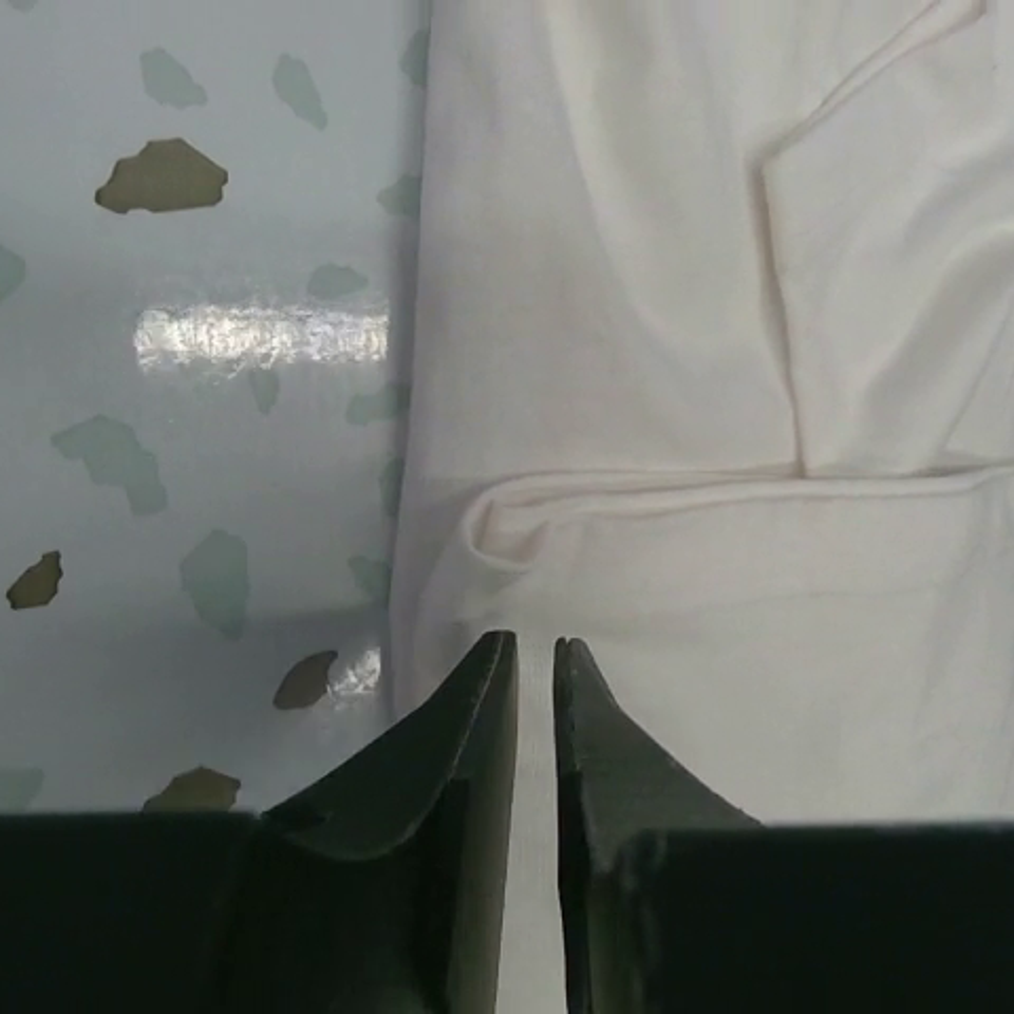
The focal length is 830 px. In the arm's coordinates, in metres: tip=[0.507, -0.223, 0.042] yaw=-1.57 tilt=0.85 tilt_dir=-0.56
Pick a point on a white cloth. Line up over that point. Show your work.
White cloth: pixel (774, 265)
Where the gripper would land: (481, 620)
Error right in the image ≈ 0.078 m
Error up in the image ≈ 0.076 m
Image right, in the arm's axes = (cos(yaw), sin(yaw)) = (cos(-1.57), sin(-1.57)) = (0.001, -1.000)
Image up, in the arm's axes = (-sin(yaw), cos(yaw)) = (1.000, 0.001)
Move = error right × image right + error up × image up = 0.078 × (0.001, -1.000) + 0.076 × (1.000, 0.001) = (0.076, -0.078) m
New position = tip + move = (0.507, -0.223) + (0.076, -0.078) = (0.583, -0.301) m
Distance to move = √(0.076² + (-0.078)²) = 0.109 m
Lined up to begin with (within 0.02 m)? 0.109 ≥ 0.02, so no
